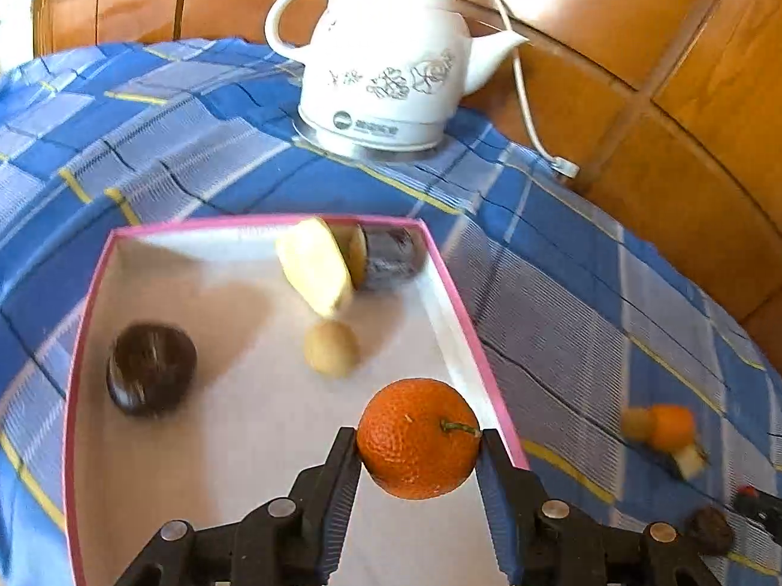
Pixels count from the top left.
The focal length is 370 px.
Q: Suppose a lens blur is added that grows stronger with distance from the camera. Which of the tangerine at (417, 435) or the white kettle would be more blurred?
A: The white kettle.
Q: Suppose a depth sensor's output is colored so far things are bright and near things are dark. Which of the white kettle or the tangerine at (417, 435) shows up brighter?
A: The white kettle.
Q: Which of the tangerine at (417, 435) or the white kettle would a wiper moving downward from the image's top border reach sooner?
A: The white kettle.
